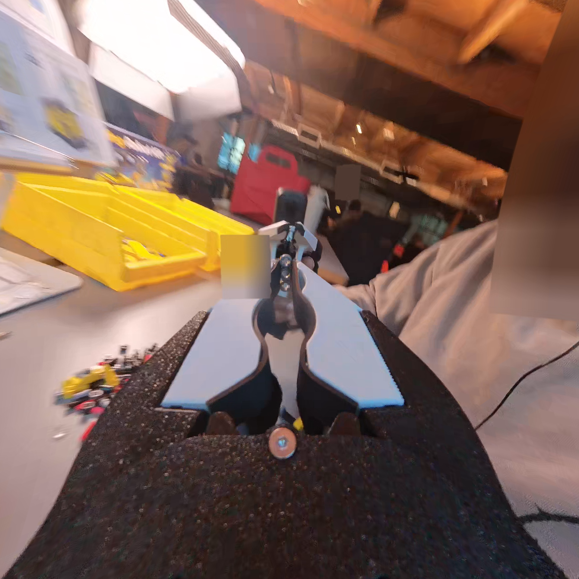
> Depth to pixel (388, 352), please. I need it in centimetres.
roughly 7.9 cm
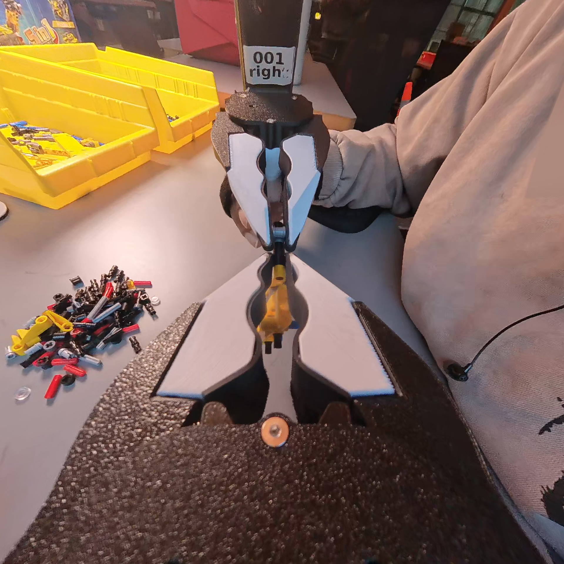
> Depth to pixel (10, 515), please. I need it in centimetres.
roughly 13.0 cm
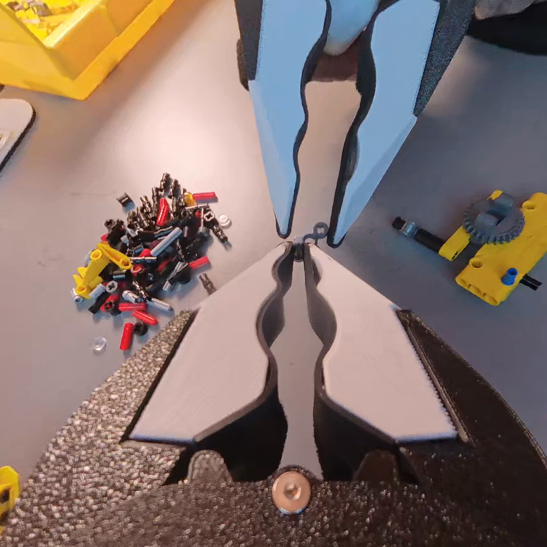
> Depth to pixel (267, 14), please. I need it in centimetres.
roughly 13.0 cm
